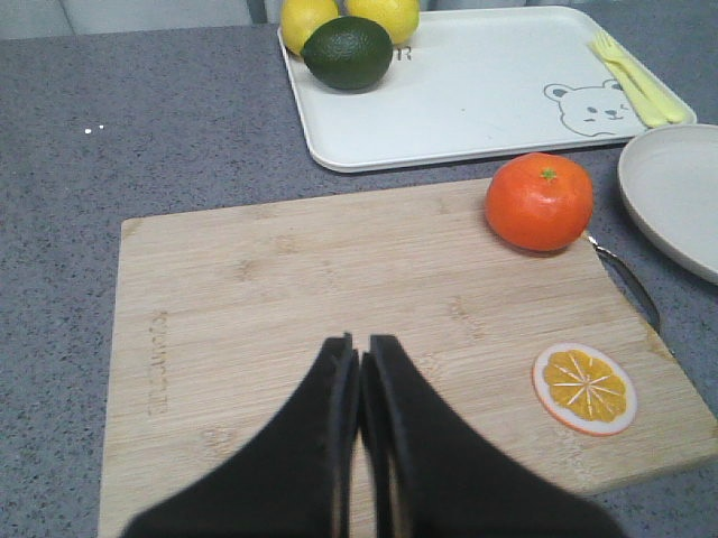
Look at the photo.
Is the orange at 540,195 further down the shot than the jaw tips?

No.

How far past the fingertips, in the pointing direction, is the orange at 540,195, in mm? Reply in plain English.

The fingertips would come level with the orange at 540,195 after a forward move of 253 mm.

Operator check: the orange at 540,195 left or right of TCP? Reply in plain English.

Relative to the gripper, the orange at 540,195 is on the right.

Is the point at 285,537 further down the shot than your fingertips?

Yes.

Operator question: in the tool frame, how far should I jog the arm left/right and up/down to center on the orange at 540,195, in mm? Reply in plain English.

In the gripper's frame, pointing the fingers straight at the orange at 540,195 calls for a shift of 122 mm right and 24 mm down.

